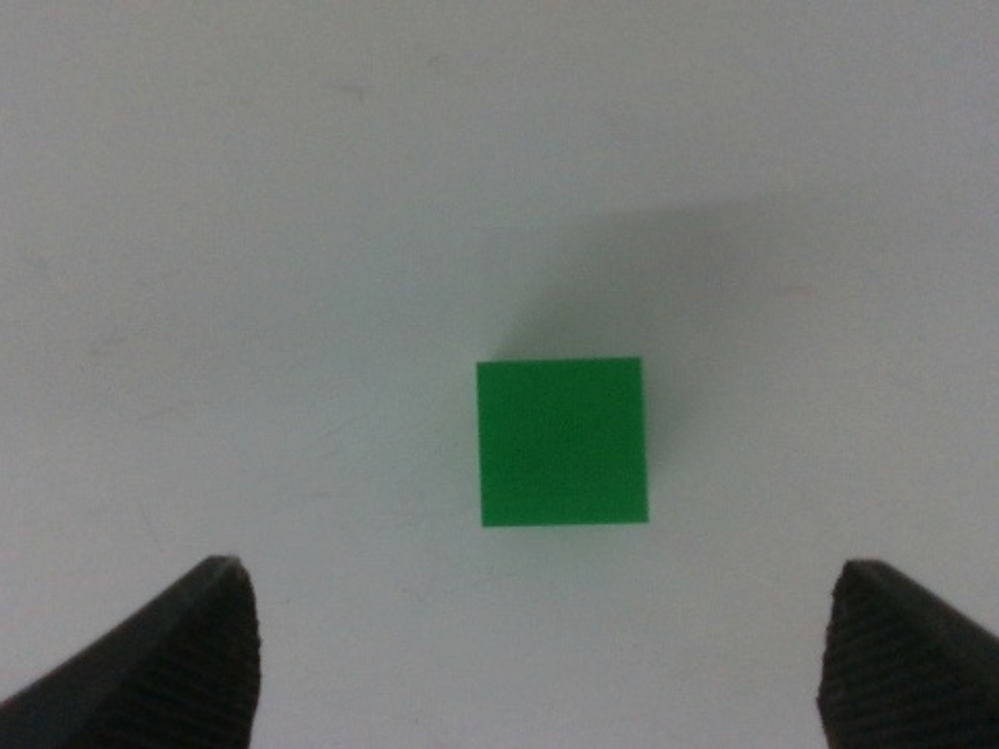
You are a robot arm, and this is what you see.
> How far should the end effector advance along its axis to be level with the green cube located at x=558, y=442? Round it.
14 cm
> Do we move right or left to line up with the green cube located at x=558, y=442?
right
